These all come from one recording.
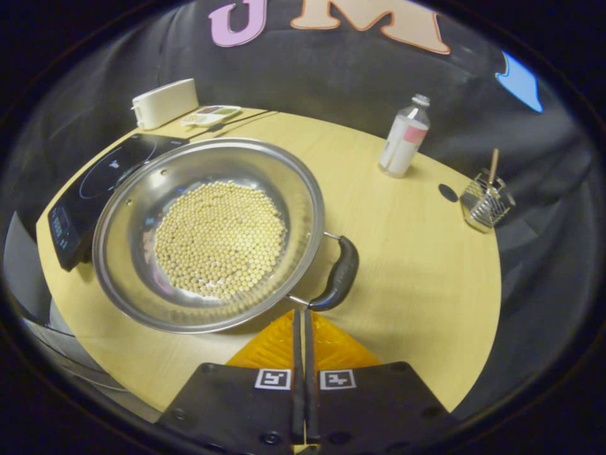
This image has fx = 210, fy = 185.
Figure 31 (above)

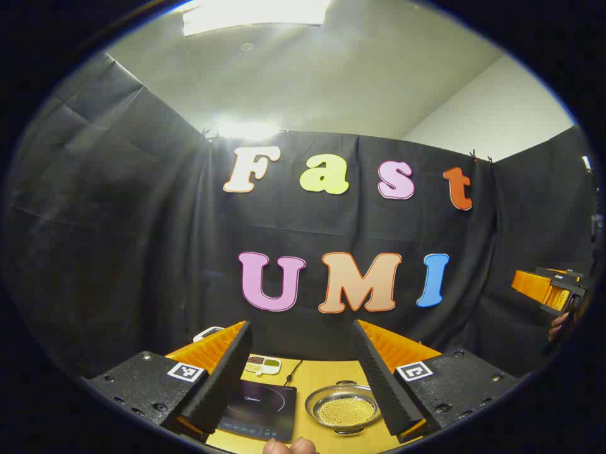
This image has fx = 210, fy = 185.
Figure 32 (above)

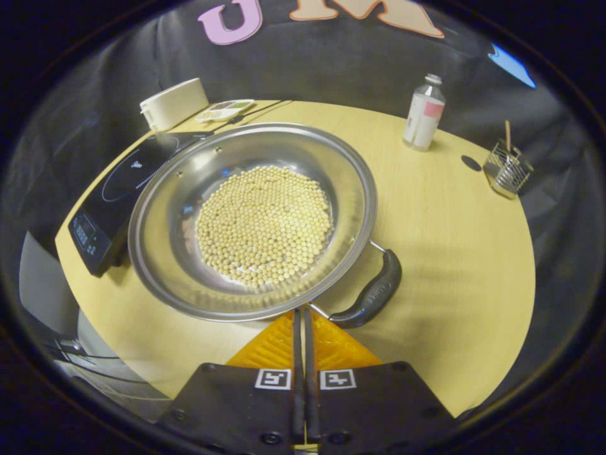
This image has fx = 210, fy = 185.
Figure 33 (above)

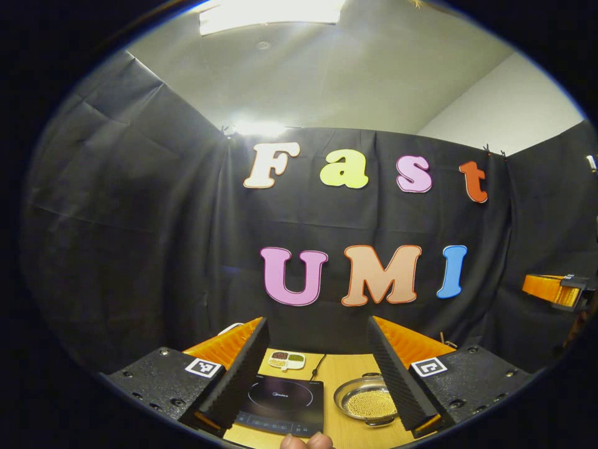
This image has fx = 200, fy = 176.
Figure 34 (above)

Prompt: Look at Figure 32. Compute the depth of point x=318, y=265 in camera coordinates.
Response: I'd say 81.2 cm.

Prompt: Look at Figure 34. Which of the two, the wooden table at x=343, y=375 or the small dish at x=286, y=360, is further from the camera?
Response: The small dish.

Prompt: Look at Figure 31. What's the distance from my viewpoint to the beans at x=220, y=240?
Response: Roughly 23.6 cm.

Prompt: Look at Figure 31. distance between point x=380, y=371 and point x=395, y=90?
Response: It comes to 54.8 cm.

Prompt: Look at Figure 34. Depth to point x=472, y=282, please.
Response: Roughly 64.2 cm.

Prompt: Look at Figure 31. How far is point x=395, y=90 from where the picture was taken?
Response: Looks like 33.6 cm.

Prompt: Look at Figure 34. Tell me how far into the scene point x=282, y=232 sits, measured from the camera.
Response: Around 87.3 cm.

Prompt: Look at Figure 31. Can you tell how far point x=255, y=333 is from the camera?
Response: Roughly 18.4 cm.

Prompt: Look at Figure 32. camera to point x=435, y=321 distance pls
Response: 72.0 cm, roughly.

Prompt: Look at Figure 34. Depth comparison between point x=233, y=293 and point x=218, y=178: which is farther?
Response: Point x=218, y=178 is the more distant one.

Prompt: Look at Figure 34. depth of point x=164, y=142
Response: That's 65.2 cm.

